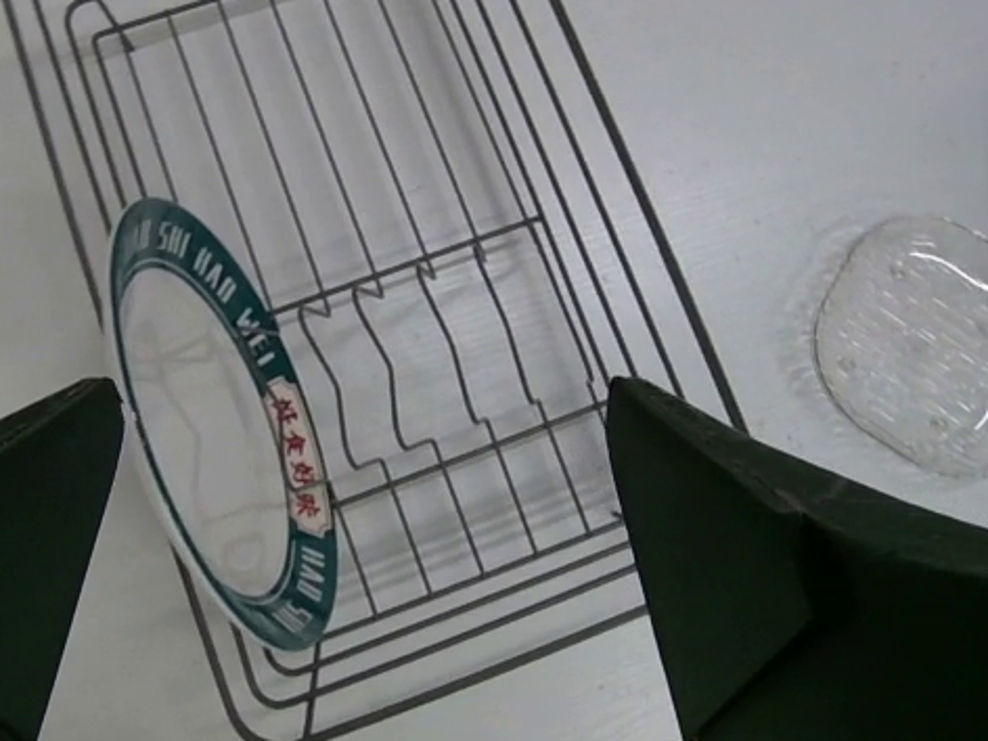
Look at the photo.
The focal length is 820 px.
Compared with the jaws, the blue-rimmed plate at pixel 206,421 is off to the left.
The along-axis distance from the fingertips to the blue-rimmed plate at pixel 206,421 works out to 156 mm.
